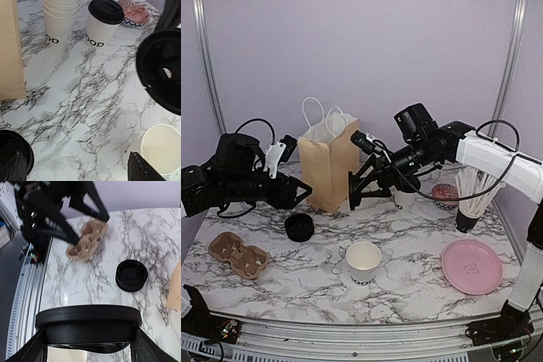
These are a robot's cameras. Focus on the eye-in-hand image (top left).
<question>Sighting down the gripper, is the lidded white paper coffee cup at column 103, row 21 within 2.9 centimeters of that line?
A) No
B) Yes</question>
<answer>A</answer>
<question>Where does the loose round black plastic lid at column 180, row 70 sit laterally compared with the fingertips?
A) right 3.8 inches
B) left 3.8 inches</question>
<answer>A</answer>
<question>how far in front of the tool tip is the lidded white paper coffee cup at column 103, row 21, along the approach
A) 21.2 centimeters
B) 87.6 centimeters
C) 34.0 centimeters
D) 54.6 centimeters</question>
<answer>C</answer>
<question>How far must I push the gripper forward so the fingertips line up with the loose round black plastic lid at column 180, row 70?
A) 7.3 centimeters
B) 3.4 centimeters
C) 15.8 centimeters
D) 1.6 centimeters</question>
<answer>A</answer>
